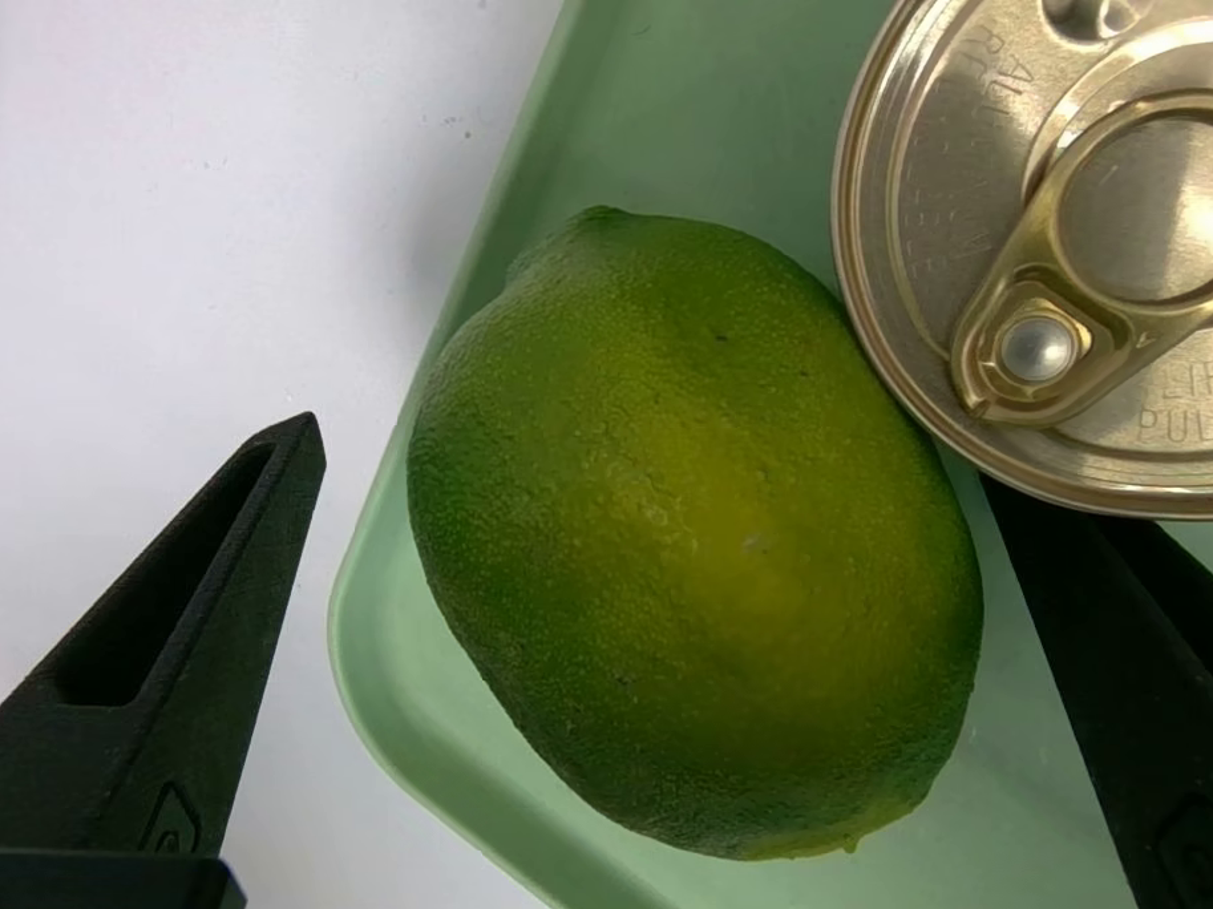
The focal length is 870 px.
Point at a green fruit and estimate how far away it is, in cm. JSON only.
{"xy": [694, 533], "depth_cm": 7.7}
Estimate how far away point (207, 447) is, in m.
0.194
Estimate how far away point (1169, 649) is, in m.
0.076
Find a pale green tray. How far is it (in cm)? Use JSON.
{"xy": [688, 88], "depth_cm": 13.0}
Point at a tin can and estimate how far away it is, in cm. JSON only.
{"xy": [1125, 181], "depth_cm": 8.3}
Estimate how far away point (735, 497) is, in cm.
7.7
